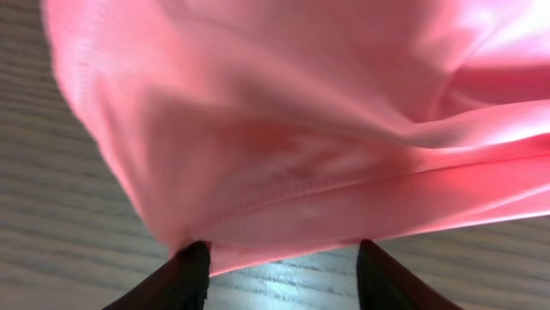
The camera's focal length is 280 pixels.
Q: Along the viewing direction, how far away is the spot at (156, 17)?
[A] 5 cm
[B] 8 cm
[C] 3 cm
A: [B] 8 cm
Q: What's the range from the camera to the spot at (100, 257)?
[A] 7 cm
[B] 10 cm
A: [B] 10 cm
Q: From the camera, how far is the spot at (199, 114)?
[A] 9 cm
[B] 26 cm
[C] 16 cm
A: [A] 9 cm
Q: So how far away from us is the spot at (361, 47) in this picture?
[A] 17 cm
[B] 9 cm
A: [B] 9 cm
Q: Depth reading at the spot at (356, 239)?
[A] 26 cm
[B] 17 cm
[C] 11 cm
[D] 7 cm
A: [C] 11 cm
